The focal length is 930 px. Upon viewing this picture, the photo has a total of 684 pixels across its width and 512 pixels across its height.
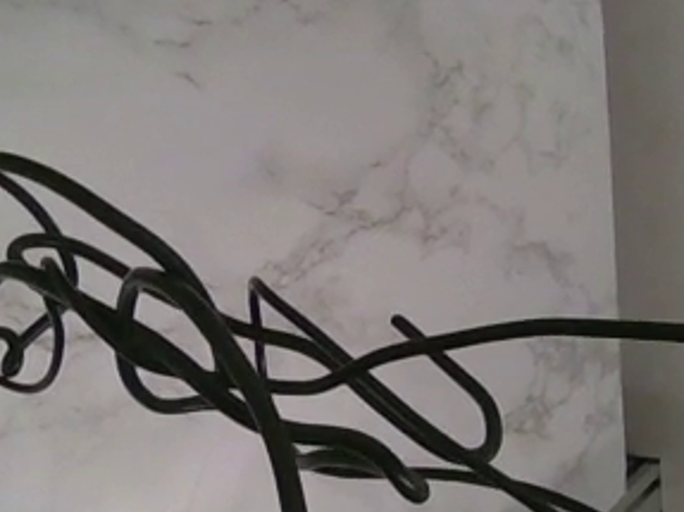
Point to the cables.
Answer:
[168, 336]

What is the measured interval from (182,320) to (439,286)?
17.3 centimetres

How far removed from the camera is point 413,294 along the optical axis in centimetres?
43.1

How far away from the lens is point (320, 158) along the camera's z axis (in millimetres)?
375

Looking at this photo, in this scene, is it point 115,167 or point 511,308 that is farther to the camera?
point 511,308

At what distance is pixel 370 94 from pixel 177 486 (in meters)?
0.19

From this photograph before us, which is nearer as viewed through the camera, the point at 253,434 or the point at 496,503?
the point at 253,434

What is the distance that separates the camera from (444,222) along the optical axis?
45.6cm

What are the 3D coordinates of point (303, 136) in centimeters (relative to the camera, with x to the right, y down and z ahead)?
(-1.5, -4.6, 36.7)

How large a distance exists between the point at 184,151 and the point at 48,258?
78 mm

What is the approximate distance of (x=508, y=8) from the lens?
0.51m

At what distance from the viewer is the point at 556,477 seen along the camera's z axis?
561mm

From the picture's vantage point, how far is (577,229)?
0.59 metres

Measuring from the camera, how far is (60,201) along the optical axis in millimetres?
273

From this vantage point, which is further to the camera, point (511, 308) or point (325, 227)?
point (511, 308)

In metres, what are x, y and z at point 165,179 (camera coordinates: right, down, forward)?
(-0.058, -0.025, 0.306)

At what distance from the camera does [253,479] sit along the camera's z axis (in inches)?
13.35

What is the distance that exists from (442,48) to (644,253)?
1.045ft
